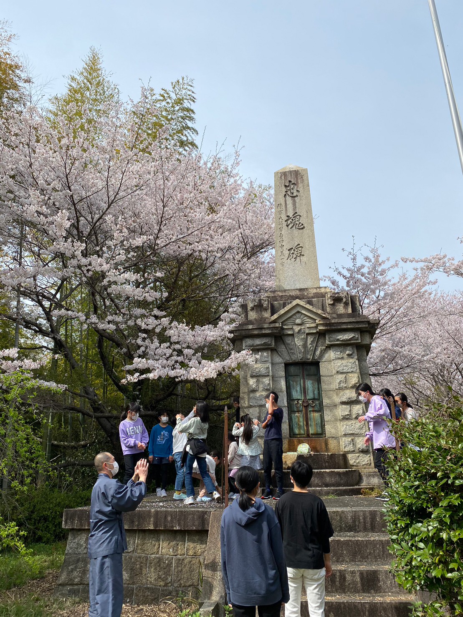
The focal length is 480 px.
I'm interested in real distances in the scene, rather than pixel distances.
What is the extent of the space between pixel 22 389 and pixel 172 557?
281cm

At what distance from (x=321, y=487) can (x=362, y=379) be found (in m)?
2.19

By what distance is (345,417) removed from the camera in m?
8.56

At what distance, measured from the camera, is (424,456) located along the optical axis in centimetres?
357

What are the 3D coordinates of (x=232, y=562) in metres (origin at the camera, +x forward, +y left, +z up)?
(3.09, -0.01, -1.63)

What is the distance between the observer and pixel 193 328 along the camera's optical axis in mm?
11883

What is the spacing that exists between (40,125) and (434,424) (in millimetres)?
9962

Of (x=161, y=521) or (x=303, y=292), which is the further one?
(x=303, y=292)

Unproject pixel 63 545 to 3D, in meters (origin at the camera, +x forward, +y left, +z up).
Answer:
(8.20, 2.86, -4.03)

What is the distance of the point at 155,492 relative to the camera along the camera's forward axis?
9875 millimetres

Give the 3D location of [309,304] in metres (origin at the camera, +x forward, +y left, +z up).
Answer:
(9.34, -1.50, 0.08)

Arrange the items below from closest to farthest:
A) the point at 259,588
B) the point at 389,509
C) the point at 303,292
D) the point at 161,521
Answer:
the point at 259,588, the point at 389,509, the point at 161,521, the point at 303,292

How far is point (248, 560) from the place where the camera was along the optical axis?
304 centimetres

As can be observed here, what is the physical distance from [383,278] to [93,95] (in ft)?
34.0

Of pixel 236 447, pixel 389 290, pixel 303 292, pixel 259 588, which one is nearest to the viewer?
pixel 259 588

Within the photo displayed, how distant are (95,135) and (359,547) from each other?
11.2 metres

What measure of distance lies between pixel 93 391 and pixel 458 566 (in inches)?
348

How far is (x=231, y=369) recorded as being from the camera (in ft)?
37.9

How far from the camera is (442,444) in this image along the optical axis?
3.46 meters

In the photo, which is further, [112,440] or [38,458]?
[112,440]

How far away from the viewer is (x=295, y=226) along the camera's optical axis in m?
9.98

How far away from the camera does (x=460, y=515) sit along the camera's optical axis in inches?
131

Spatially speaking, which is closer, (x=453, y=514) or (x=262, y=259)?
(x=453, y=514)
